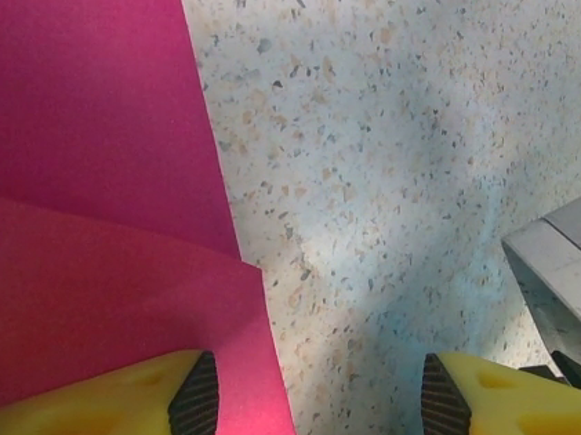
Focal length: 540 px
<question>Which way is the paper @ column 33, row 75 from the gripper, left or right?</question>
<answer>Left</answer>
